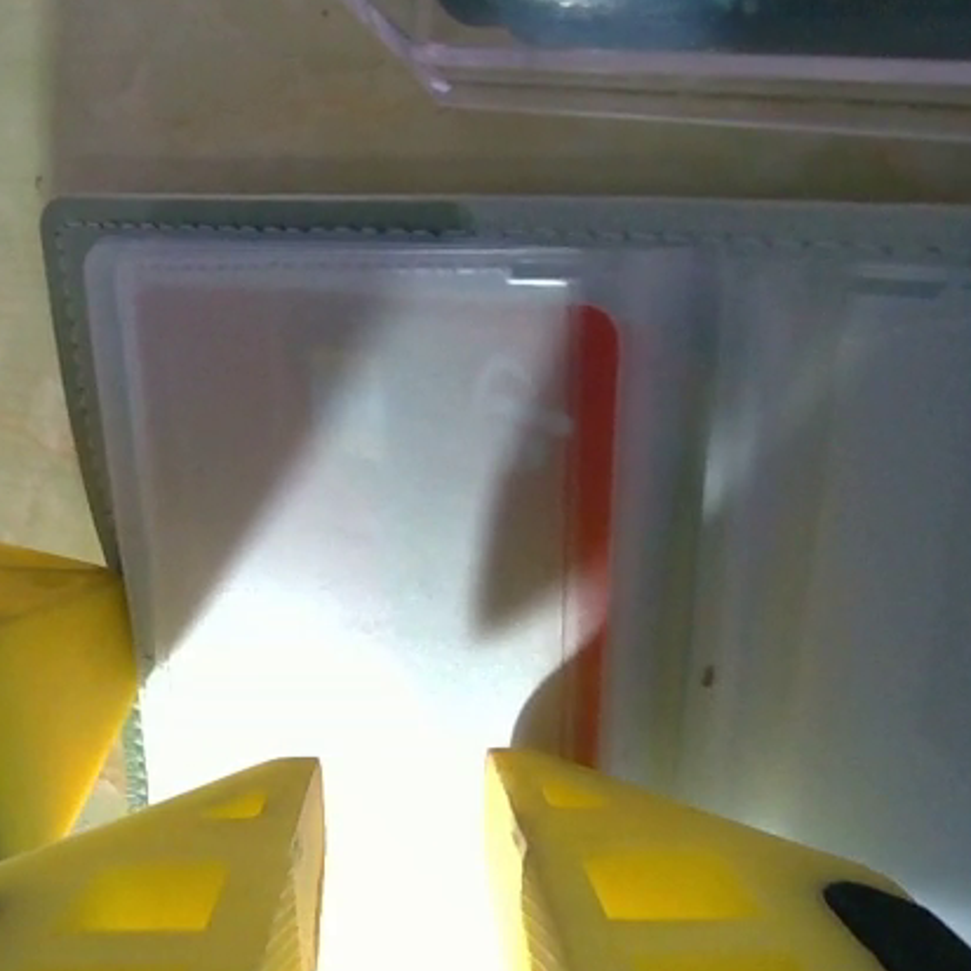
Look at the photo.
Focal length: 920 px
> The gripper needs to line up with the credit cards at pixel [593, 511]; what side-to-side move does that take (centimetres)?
It's 1.6 cm right.
